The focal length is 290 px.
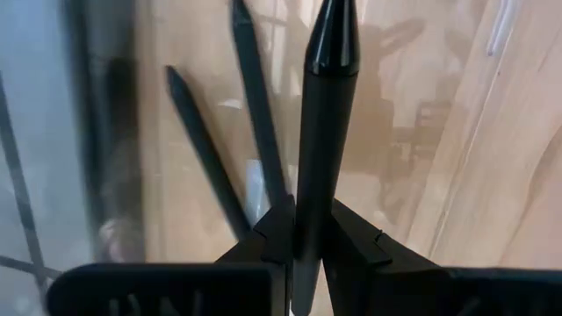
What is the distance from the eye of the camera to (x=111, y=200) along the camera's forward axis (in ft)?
0.495

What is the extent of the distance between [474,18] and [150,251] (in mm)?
198

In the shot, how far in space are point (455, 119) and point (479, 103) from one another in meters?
0.011

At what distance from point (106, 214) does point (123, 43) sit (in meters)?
0.089

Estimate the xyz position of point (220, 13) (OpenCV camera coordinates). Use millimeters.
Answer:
(-28, -65, 124)

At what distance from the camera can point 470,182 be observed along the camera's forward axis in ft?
0.418

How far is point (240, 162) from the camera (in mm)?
143

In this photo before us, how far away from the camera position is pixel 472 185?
0.128m

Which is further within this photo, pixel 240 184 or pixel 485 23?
pixel 240 184

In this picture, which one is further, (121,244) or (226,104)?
(121,244)

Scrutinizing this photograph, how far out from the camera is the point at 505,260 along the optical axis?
0.135 metres

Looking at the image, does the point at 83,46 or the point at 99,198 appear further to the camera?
the point at 99,198

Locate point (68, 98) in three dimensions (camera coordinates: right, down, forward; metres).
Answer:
(-0.102, -0.029, 0.133)

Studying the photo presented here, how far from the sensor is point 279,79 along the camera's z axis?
129mm

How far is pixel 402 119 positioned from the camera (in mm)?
125

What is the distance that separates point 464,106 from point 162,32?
13.8 centimetres

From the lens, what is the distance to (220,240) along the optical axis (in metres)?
0.159
